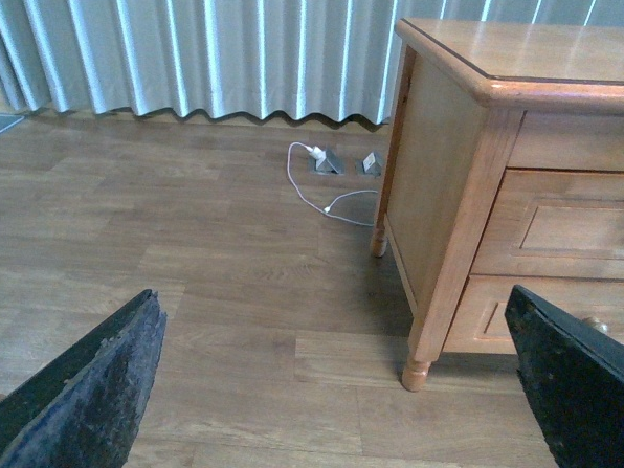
Does aligning the hand with the honey-brown wooden drawer at (x=553, y=140) involve moving right? (yes/no)

Yes

How far must the jaws travel forward to reach the level of the honey-brown wooden drawer at (x=553, y=140)? Reply in plain English.

It's 33.1 centimetres.

